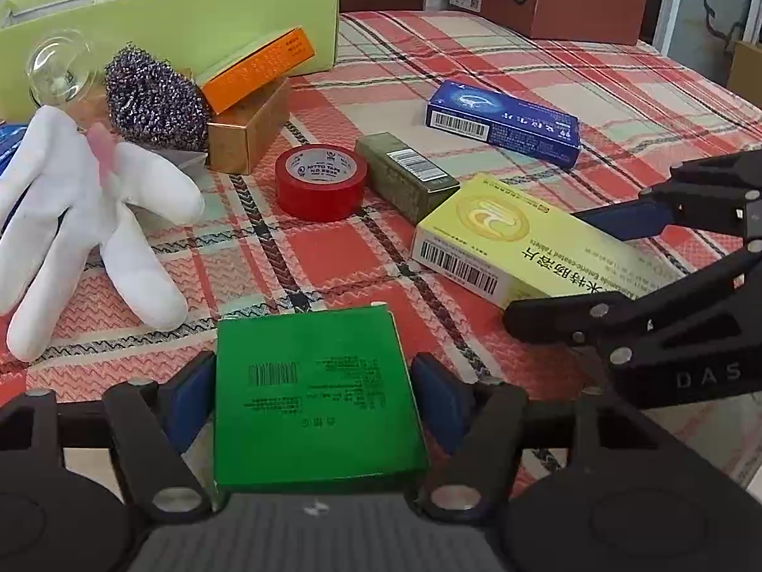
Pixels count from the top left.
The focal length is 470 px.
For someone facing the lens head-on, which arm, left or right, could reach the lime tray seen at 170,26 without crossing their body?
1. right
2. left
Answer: 1
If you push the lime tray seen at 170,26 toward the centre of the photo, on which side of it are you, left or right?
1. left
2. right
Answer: 1
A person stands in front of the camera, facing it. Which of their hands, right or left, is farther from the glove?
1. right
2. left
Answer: 2
